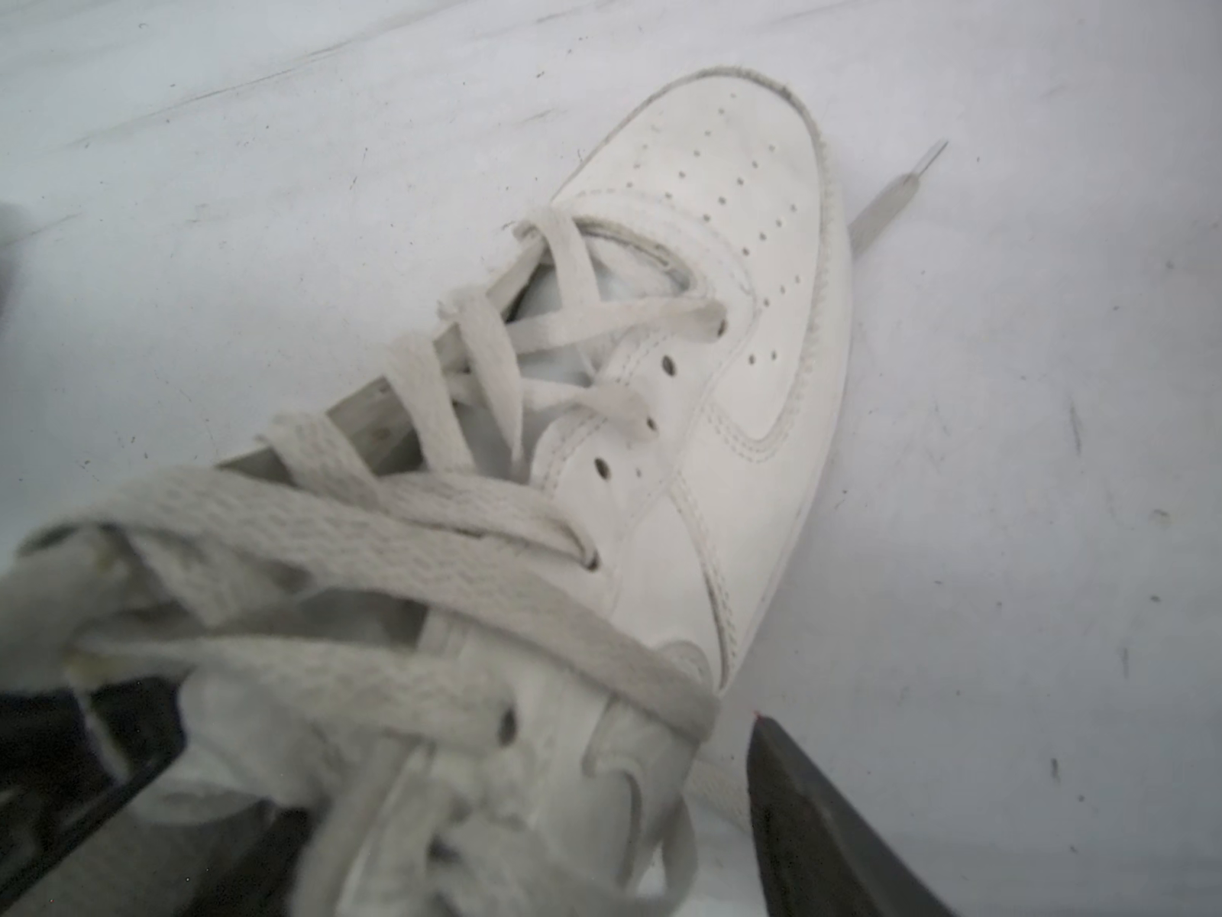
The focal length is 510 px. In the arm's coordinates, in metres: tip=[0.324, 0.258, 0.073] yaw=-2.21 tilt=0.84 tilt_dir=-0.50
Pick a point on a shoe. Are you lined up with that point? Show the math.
Shoe: at (710, 398)
Where the gripper would land if lowered straight down: (598, 720)
Offset right in the picture ≈ 0.032 m
Offset up in the picture ≈ 0.066 m
Picture right, in the arm's axes = (cos(yaw), sin(yaw)) = (cos(-2.21), sin(-2.21)) = (-0.597, -0.803)
Picture up, in the arm's axes = (-sin(yaw), cos(yaw)) = (0.803, -0.597)
Move = offset right · picture right + offset up · picture up = 0.032 · (-0.597, -0.803) + 0.066 · (0.803, -0.597) = (0.034, -0.065) m
Target = tip + move = (0.324, 0.258) + (0.034, -0.065) = (0.358, 0.193) m
Length of the move = √(0.034² + (-0.065)²) = 0.073 m
Lined up (within 0.02 m)? 0.073 ≥ 0.02, so no
